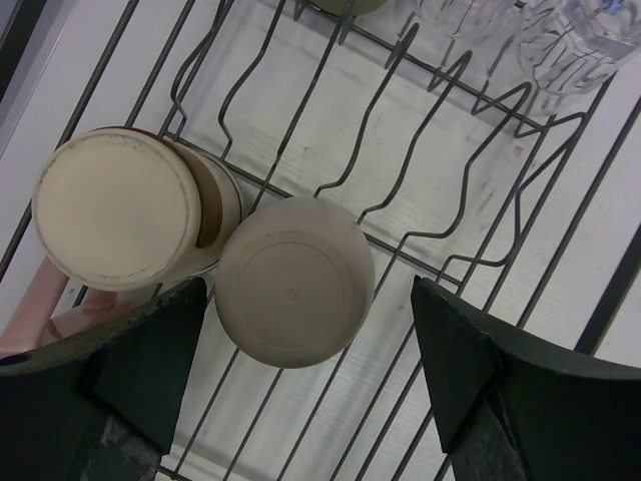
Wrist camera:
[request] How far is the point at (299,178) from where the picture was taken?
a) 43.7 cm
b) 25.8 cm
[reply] b) 25.8 cm
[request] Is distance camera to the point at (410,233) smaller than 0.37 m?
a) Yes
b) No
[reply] a) Yes
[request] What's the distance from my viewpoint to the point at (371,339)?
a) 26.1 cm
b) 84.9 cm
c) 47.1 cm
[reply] a) 26.1 cm
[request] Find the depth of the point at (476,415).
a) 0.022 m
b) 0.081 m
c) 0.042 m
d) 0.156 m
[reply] b) 0.081 m
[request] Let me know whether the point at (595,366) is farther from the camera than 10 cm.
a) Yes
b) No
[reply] b) No
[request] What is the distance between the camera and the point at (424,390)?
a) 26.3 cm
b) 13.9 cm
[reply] a) 26.3 cm
